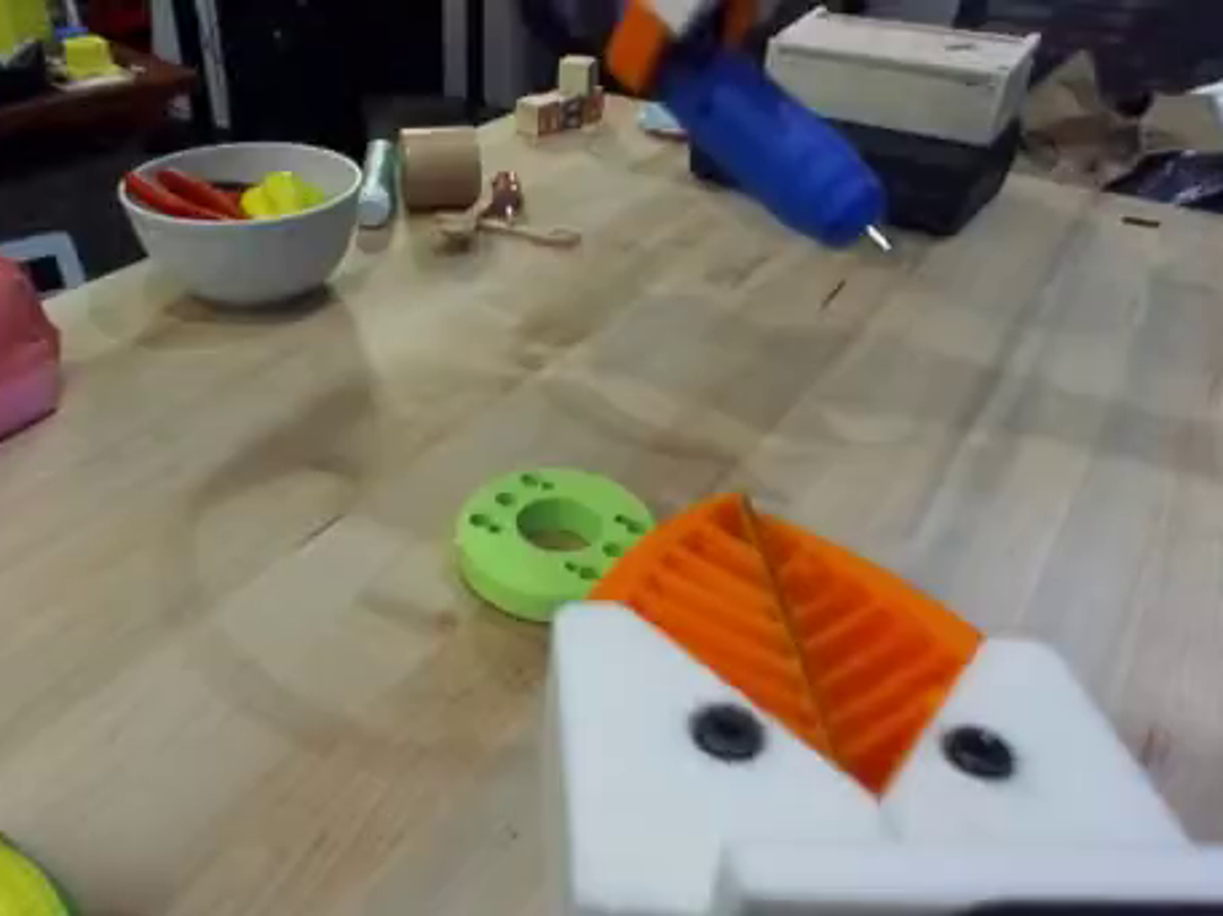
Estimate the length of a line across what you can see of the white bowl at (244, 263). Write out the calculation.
Physical size ≈ 13.6 cm
Opposite edges: (132, 223), (354, 223)
Apparent size = 354 − 132 = 222 px
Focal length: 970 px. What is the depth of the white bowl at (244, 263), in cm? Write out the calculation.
Depth = focal length × physical size ÷ apparent size = 970 × 13.6 ÷ 222 = 59.4 cm
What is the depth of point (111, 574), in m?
0.43
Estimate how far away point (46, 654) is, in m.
0.39
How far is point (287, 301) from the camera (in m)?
0.65
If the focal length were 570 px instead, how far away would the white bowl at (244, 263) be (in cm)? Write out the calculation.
Depth = focal length × physical size ÷ apparent size = 570 × 13.6 ÷ 222 = 34.9 cm
